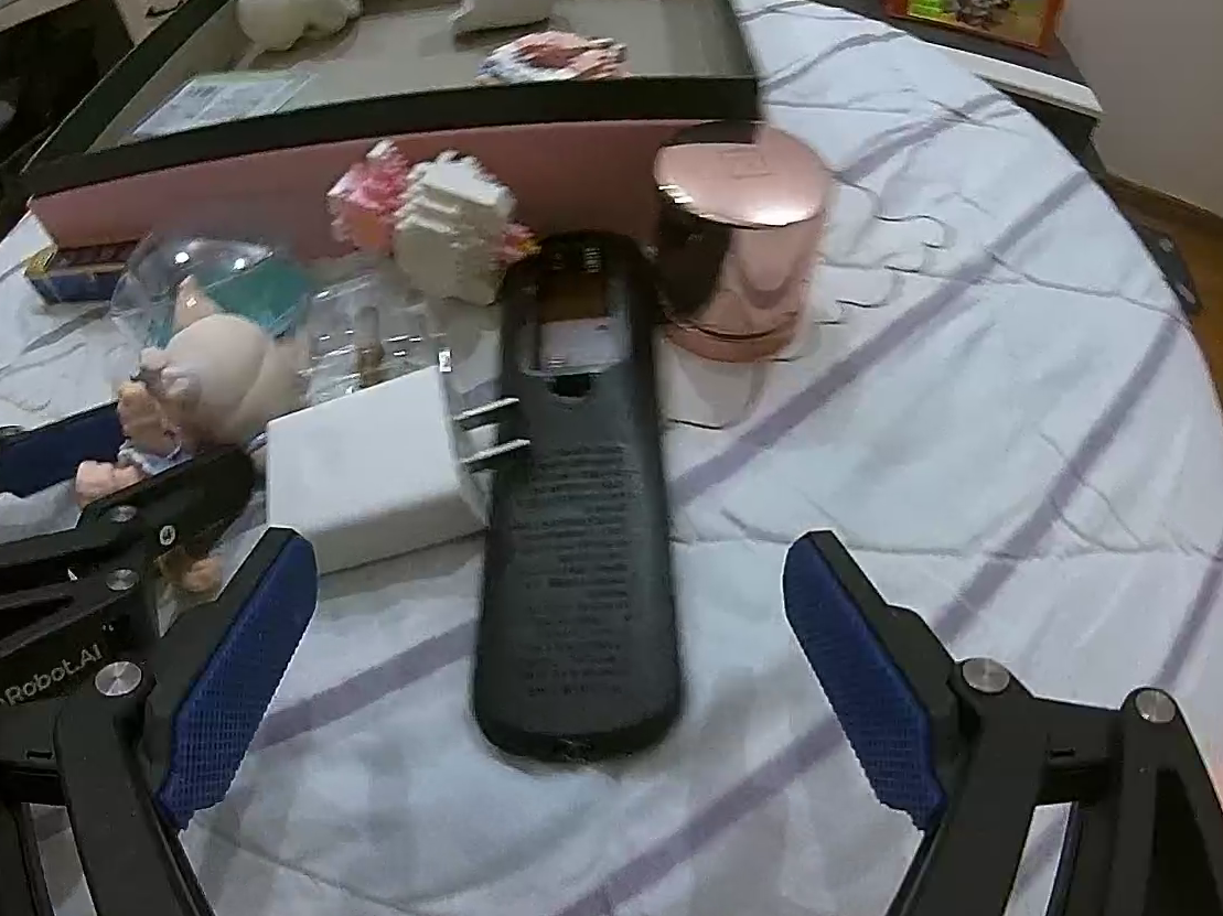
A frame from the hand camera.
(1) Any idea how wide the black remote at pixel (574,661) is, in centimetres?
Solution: Approximately 4.0 centimetres.
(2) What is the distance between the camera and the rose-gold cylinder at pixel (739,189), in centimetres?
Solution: About 15.6 centimetres.
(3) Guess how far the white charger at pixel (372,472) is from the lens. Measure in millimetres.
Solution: I'd estimate 149 millimetres.
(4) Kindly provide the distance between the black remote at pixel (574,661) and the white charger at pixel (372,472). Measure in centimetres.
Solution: Looks like 6.1 centimetres.
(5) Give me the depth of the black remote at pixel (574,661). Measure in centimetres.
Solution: The camera is 12.9 centimetres from the black remote at pixel (574,661).
